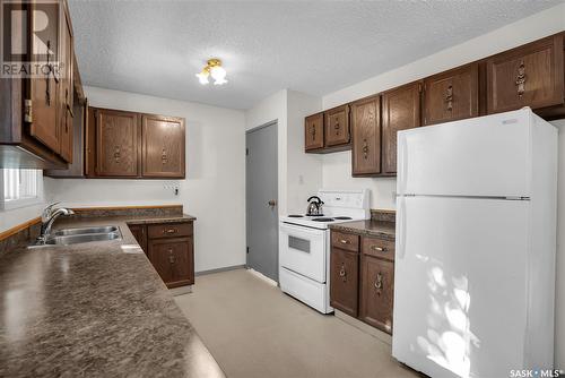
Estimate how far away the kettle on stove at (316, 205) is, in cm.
351.5
